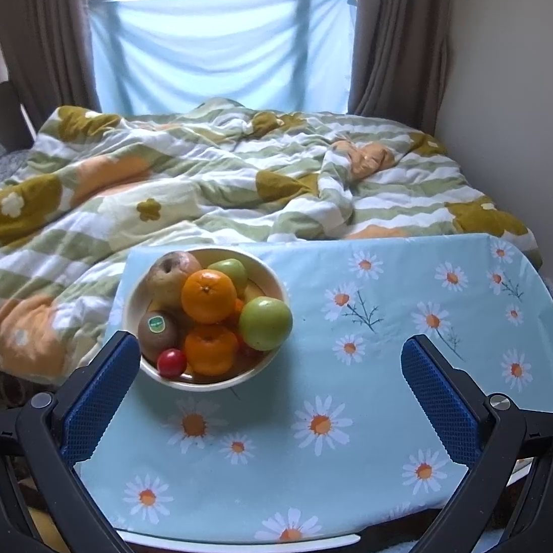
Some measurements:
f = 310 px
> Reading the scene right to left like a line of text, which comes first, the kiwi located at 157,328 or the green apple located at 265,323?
the green apple
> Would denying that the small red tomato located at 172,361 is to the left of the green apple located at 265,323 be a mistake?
yes
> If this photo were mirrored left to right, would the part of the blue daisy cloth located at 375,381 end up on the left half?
yes
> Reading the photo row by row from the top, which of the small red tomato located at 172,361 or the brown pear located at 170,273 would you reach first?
the brown pear
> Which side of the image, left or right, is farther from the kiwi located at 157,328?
right
